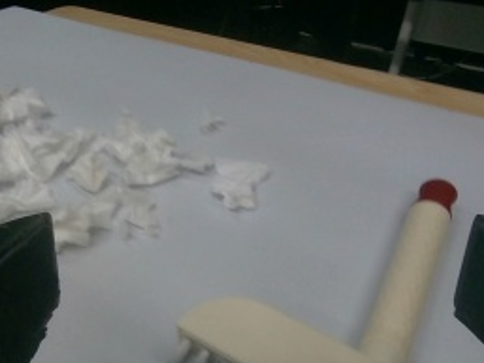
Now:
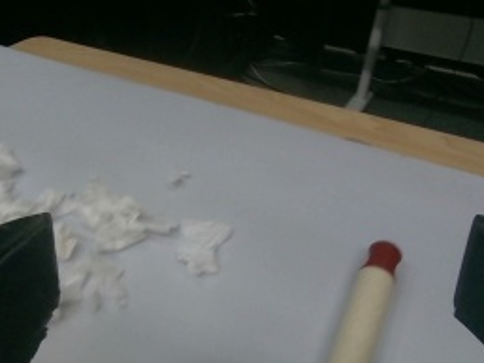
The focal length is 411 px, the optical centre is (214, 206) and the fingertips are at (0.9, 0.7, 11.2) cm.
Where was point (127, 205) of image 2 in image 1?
[160, 139]
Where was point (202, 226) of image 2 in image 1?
[238, 166]
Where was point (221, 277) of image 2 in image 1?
[259, 212]
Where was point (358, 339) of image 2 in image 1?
[414, 269]
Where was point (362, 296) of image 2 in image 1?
[416, 228]
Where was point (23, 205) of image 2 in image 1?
[54, 137]
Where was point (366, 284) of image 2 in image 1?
[420, 217]
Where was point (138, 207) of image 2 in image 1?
[172, 141]
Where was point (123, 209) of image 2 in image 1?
[156, 143]
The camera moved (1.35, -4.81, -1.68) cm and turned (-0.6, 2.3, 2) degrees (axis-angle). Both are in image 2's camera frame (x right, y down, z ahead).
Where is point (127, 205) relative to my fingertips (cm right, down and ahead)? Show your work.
Match in image 1: (160, 139)
Lens distortion: small
Without the rotation = (160, 139) rotated by (0.6, -2.3, -2) degrees = (141, 136)
Shift in y = 136 - 205 = -69 px
Pixels from centre = 136 - 206 = -70 px
Depth = (focal length * move down - pixels from centre * move ahead) / shift = (411 * (-4.81) - (-70) * (-1.68)) / (-69) = (-1976.91 - 117.6) / (-69) = -2094.51 / (-69) = 30.4 cm
Right of the camera = (x - centre x) * depth / focal length = (127 - 214) * 30.4 / 411 = -6.4 cm
Down from the camera = (y - centre y) * depth / focal length = (205 - 206) * 30.4 / 411 = -0.1 cm
Offset = (right, down, depth) - fingertips = (-6.4, -0.1, 30.4) - (0.9, 0.7, 11.2) = (-7.3, -0.8, 19.2) cm
Between the fingers? no
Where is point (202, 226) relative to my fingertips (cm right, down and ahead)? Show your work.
Match in image 1: (238, 166)
Lens distortion: small
Without the rotation = (238, 166) rotated by (0.6, -2.3, -2) degrees = (220, 161)
Shift in y = 161 - 226 = -65 px
Pixels from centre = 161 - 206 = -45 px
Depth = (focal length * move down - pixels from centre * move ahead) / shift = (411 * (-4.81) - (-45) * (-1.68)) / (-65) = (-1976.91 - 75.6) / (-65) = -2052.51 / (-65) = 31.6 cm
Right of the camera = (x - centre x) * depth / focal length = (202 - 214) * 31.6 / 411 = -0.9 cm
Down from the camera = (y - centre y) * depth / focal length = (226 - 206) * 31.6 / 411 = 1.5 cm
Offset = (right, down, depth) - fingertips = (-0.9, 1.5, 31.6) - (0.9, 0.7, 11.2) = (-1.8, 0.8, 20.4) cm
Between the fingers? no
